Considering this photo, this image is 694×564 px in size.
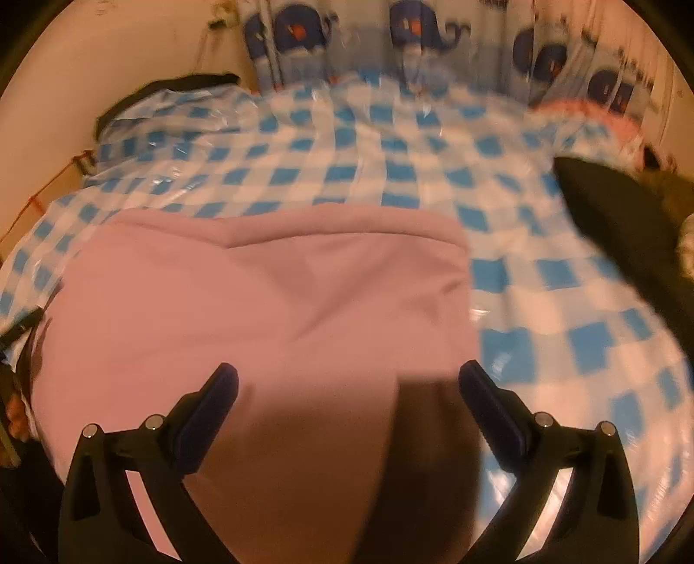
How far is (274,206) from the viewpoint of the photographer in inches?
16.17

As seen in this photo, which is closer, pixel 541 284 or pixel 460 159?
pixel 541 284

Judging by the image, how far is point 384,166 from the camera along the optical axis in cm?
45.0

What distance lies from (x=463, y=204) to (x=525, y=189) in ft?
0.467

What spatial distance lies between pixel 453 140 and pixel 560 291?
1.267 ft

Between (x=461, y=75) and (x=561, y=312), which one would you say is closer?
(x=561, y=312)

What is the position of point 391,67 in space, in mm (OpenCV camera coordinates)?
(145, -763, 668)

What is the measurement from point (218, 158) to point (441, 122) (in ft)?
1.789

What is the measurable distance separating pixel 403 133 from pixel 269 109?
0.361 metres

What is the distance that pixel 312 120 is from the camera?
1.769ft

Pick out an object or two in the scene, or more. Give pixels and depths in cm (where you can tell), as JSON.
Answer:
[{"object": "whale-print curtain", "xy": [412, 34]}, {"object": "checked cover", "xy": [564, 303], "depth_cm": 23.7}]

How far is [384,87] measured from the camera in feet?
1.661

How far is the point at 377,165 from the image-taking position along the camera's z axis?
1.489 ft

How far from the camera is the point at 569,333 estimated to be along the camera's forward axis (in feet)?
0.690

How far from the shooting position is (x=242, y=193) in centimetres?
44.7

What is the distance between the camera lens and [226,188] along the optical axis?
0.465 meters

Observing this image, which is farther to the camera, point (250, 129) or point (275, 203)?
point (250, 129)

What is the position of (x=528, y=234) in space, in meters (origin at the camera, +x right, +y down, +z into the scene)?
(0.244, -0.076, 0.299)
